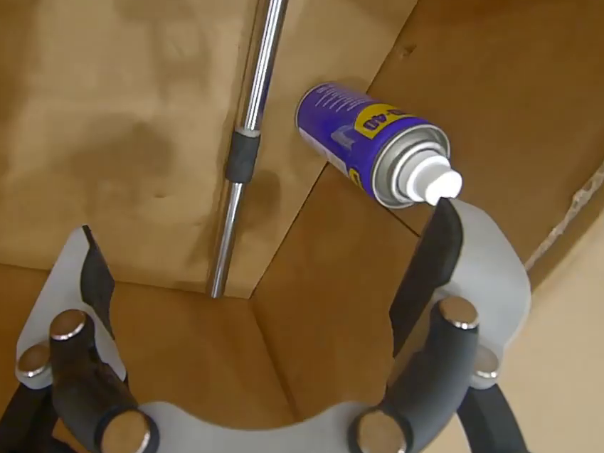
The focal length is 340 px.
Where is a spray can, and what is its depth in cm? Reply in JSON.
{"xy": [392, 153], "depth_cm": 15.7}
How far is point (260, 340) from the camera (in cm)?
27.6
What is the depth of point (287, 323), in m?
0.261
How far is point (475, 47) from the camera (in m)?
0.182
